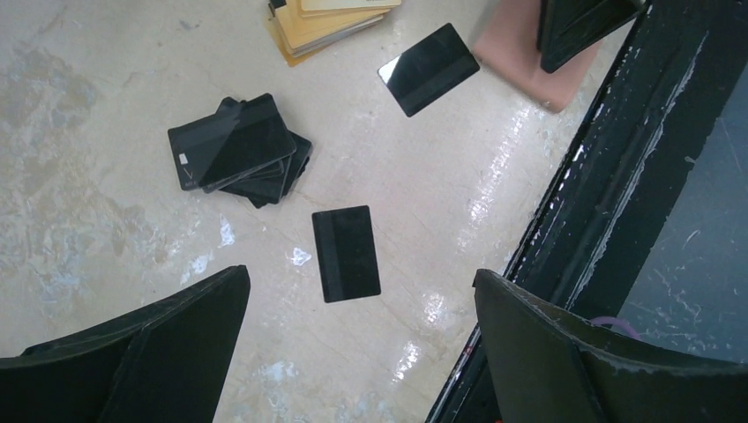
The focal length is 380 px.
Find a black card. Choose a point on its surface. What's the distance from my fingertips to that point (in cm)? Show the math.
Where the fingertips would meet: pixel (359, 277), depth ≈ 14.8 cm
Black card: pixel (344, 233), depth ≈ 35.3 cm
Forward = object depth - fingertip depth = 35.3 - 14.8 = 20.5 cm
Right of the fingertips ≈ -2.5 cm
Down from the fingertips ≈ -0.6 cm
Straight-line distance = sqrt(forward^2 + right^2 + down^2) = sqrt(20.5^2 + (-2.5)^2 + (-0.6)^2) = 20.7 cm
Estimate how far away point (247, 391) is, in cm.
34.9
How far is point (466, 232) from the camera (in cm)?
36.2
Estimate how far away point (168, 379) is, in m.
0.091
